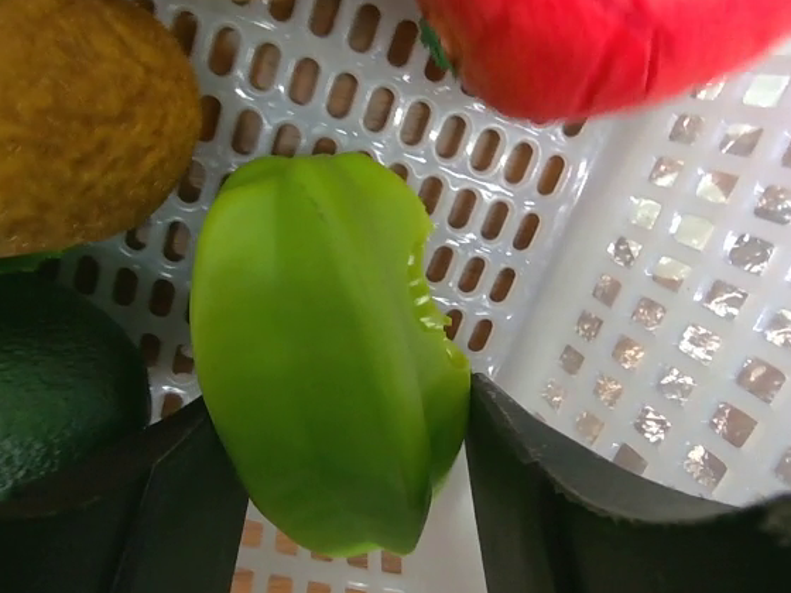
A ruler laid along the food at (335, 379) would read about 8.1 cm.
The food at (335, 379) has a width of 4.7 cm.
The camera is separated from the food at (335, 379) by 9.6 cm.
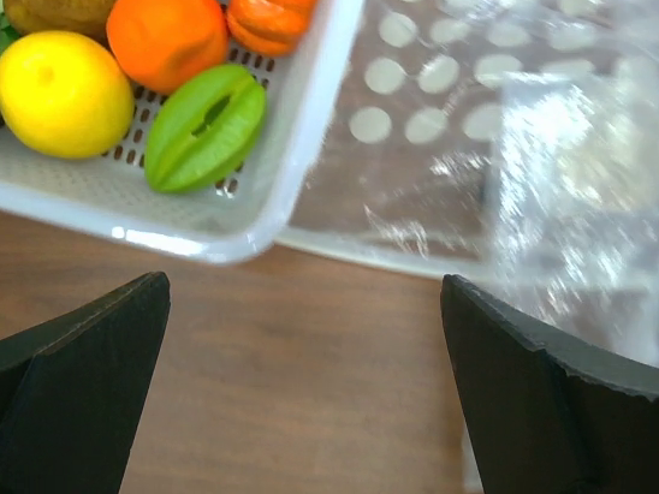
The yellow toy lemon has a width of 7.4 cm.
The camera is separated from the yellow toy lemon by 27.5 cm.
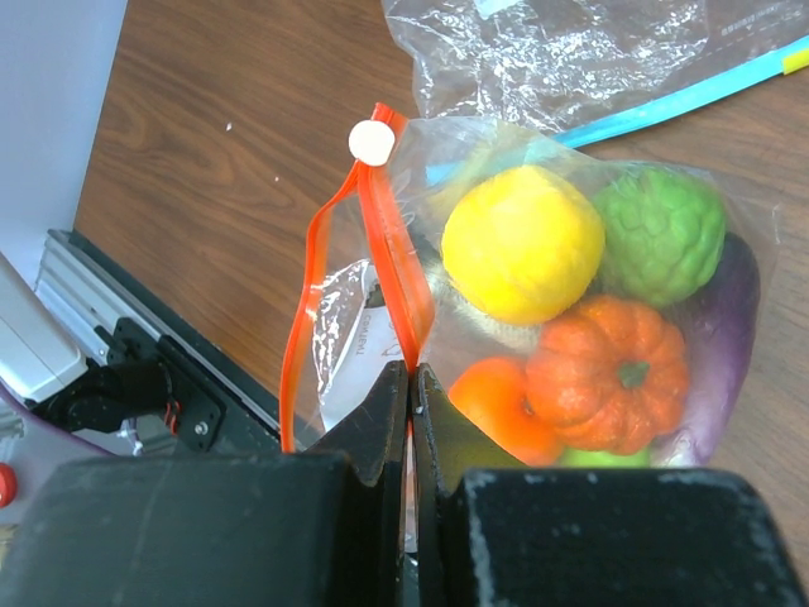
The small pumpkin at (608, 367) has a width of 7.8 cm.
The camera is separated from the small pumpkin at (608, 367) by 24.2 cm.
